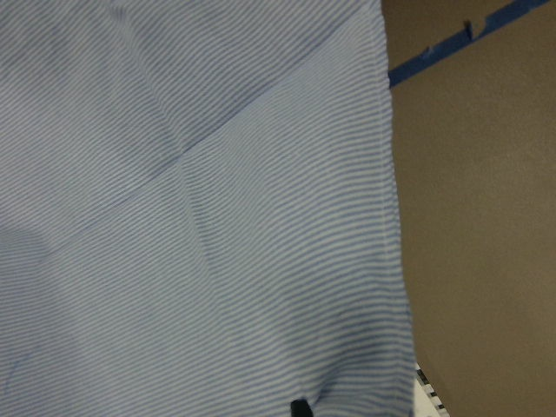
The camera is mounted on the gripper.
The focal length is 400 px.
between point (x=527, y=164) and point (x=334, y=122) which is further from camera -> point (x=527, y=164)
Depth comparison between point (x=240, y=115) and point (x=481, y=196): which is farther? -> point (x=481, y=196)
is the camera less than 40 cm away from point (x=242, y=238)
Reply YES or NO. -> YES.
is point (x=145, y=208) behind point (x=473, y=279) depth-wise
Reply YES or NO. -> NO.
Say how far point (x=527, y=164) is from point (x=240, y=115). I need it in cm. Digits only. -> 19.7
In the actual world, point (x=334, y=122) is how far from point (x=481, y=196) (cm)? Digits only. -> 15.1
